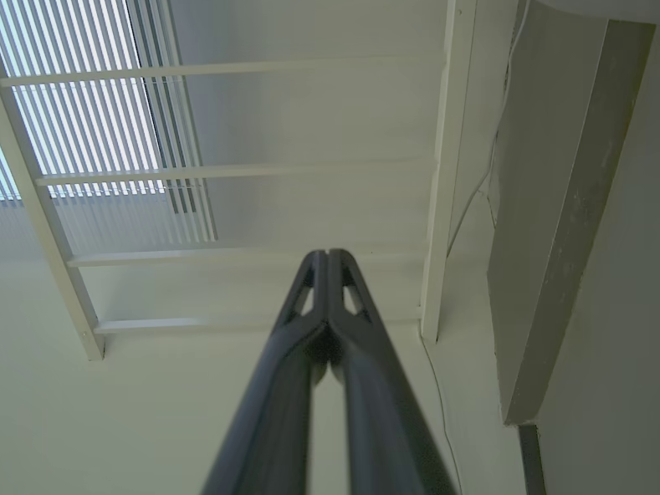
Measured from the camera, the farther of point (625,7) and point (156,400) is point (156,400).
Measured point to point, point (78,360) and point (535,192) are 113.1 cm apart.
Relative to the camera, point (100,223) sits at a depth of 106.6 cm.
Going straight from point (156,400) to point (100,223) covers 48.1 cm.
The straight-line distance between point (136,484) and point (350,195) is 85.8 cm.
